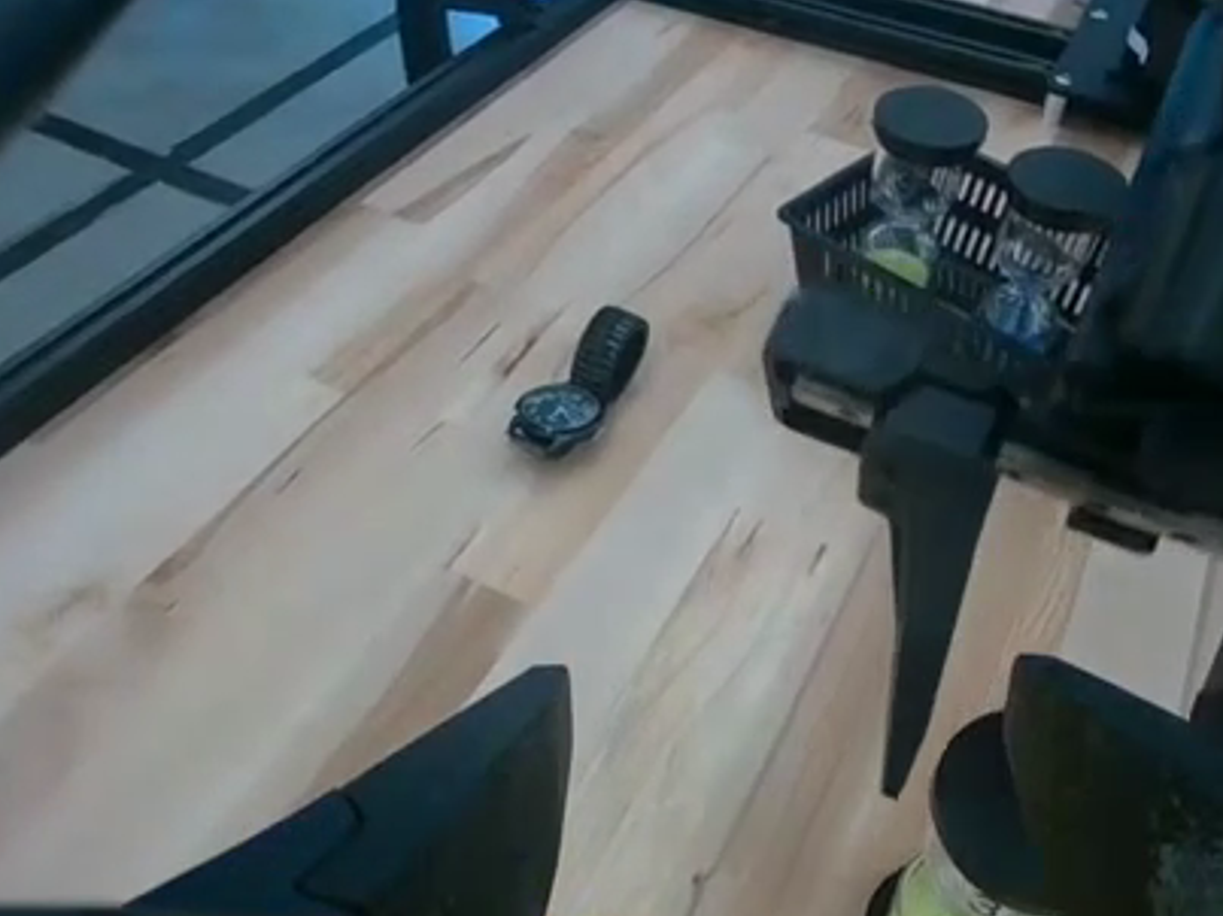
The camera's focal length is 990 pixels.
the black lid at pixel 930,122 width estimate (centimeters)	4
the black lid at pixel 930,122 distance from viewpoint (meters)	0.39
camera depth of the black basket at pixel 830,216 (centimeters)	44
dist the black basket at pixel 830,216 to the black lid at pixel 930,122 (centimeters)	7
